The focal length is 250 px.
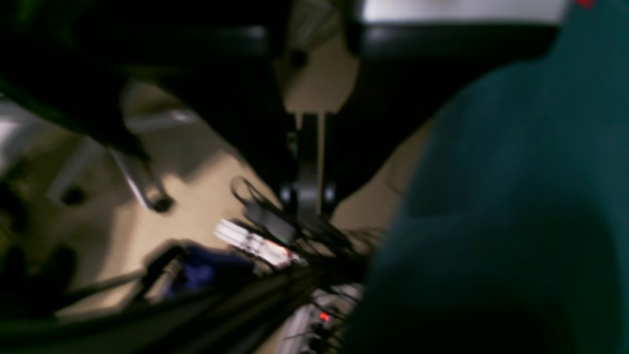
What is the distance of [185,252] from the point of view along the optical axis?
9.87 inches
